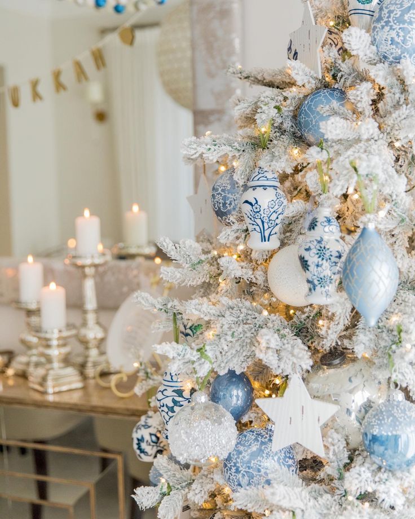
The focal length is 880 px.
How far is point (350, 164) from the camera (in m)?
1.236
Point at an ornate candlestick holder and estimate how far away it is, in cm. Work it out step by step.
Location: (90, 313)
Endpoints: (89, 256), (91, 378)
Apparent size = sqrt((91 - 89)^2 + (378 - 256)^2) = 122 px
Real size ≈ 31.1 cm
Distance from the camera = focal length * real size / apparent size = 880 * 31.1 / 122 = 224.3 cm
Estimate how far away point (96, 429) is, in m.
2.043
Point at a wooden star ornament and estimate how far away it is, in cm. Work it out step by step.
Location: (297, 417)
Endpoints: (282, 396), (323, 456)
Apparent size = sqrt((323 - 282)^2 + (456 - 396)^2) = 73 px
Real size ≈ 11.1 cm
Distance from the camera = focal length * real size / apparent size = 880 * 11.1 / 73 = 133.8 cm
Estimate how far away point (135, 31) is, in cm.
232.1
